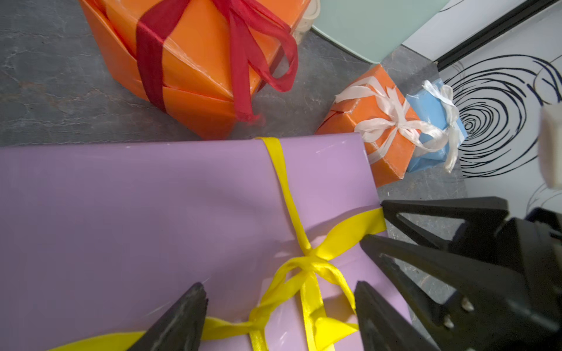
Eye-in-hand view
Ignoring sideways offset, the yellow ribbon bow near <306, 263> is ahead of the fingertips along the tool axis by 0.9 inches.
The off-center distance of the yellow ribbon bow near <306, 263> from the gripper centerline is 0.7 inches right.
